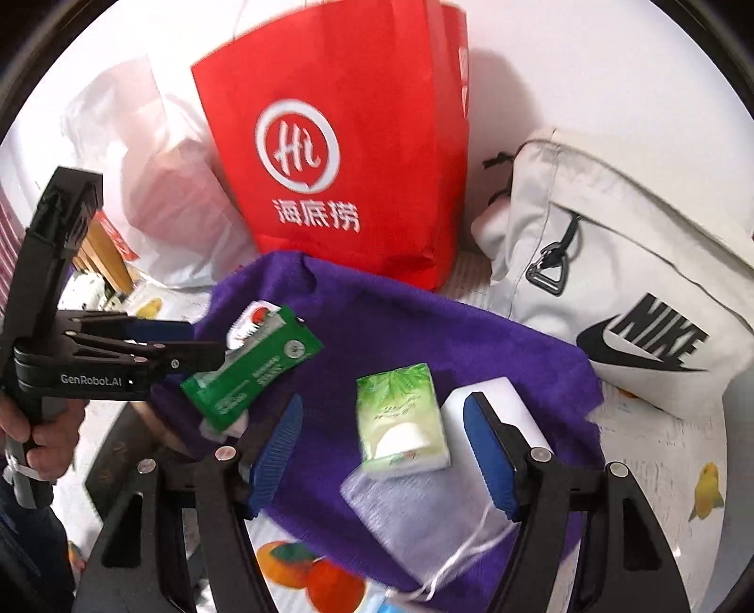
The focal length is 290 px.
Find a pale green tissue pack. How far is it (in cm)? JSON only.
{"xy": [401, 433], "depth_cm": 16.7}
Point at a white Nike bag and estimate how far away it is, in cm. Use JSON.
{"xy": [616, 254], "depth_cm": 15.2}
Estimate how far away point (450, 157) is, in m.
0.196
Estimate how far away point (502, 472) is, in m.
0.074
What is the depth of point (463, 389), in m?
0.186
